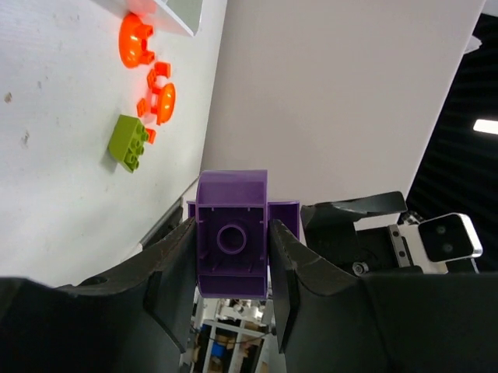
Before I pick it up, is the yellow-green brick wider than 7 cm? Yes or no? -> No.
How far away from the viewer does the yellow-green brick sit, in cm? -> Close to 28.6 cm.
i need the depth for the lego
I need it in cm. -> Depth: 14.2 cm.
